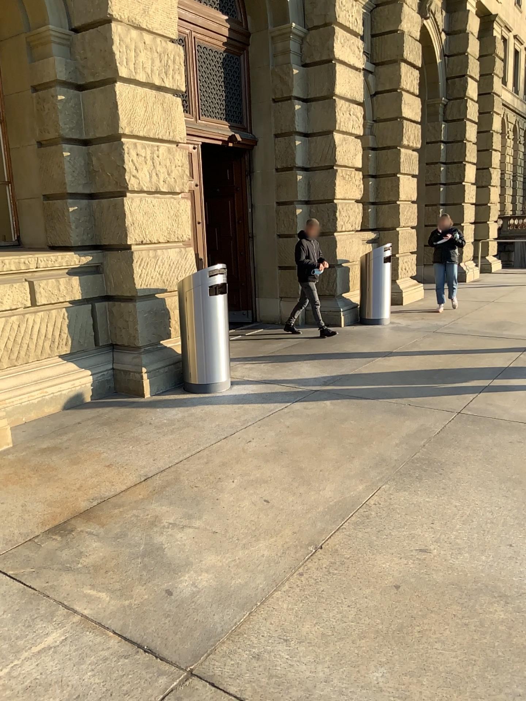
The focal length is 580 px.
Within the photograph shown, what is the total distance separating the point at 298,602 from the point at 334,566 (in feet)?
1.05

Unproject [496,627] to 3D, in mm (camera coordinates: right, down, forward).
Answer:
(967, 1175, 2402)

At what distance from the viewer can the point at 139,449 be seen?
4.47 metres

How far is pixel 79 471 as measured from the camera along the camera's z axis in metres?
4.08

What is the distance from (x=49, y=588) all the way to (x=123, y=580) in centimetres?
34

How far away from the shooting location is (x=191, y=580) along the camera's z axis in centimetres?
278

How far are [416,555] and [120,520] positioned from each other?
1.65 metres

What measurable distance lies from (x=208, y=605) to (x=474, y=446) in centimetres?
240

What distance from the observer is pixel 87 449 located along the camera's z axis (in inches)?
179

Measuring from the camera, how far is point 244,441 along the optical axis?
4.54m

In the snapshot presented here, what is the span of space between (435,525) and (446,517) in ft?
0.37

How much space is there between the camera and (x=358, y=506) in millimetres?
3420

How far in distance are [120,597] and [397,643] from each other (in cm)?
124

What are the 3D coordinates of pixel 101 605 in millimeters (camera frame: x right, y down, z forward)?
(-720, 1177, 2607)

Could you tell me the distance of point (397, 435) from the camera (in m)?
4.49

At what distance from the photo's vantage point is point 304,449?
4.33m

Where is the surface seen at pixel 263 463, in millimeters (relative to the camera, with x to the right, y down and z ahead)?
(8, 847, 4102)

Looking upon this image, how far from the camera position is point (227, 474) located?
3.95 m
